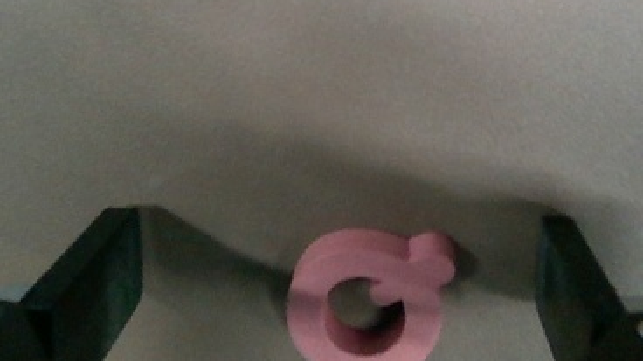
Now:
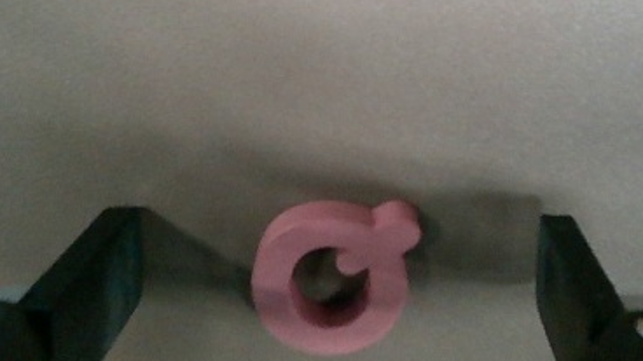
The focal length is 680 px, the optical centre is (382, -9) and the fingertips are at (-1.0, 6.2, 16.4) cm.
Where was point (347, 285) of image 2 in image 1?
[381, 315]
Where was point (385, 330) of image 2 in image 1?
out of view
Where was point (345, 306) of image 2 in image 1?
[379, 335]
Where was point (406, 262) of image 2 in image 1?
[440, 293]
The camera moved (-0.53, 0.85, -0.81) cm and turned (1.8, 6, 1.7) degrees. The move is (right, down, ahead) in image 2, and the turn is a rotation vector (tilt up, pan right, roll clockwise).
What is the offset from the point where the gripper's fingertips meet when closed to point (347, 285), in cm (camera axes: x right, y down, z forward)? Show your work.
Match in image 1: (381, 315)
Lens distortion: small
Without the rotation = (381, 315) rotated by (-1.8, -6, -1.7) degrees = (319, 344)
Shift in y = 344 − 285 = 59 px
Pixels from centre = 344 − (-9) = 353 px
Depth = (focal length × move down − pixels from centre × move ahead) / shift = (680 × 0.85 − 353 × (-0.81)) / 59 = (578 − (-285.93)) / 59 = 863.93 / 59 = 14.6 cm
Right of the camera = (x − centre x) × depth / focal length = (347 − 382) × 14.6 / 680 = -0.8 cm
Down from the camera = (y − centre y) × depth / focal length = (285 − (-9)) × 14.6 / 680 = 6.3 cm
Offset = (right, down, depth) − fingertips = (-0.8, 6.3, 14.6) − (-1.0, 6.2, 16.4) = (0.2, 0.1, -1.8) cm
Between the fingers? yes
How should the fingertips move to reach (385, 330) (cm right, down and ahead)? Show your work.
Match in image 1: out of view, so can't triangulate
Depth by eye ≈ 14.5 cm
Right of the camera = (x − centre x) × depth / focal length = (385 − 382) × 14.5 / 680 = 0.1 cm
Down from the camera = (y − centre y) × depth / focal length = (330 − (-9)) × 14.5 / 680 = 7.2 cm
Offset = (right, down, depth) − fingertips = (0.1, 7.2, 14.5) − (-1.0, 6.2, 16.4) = (1.1, 1.0, -1.9) cm
Between the fingers? yes
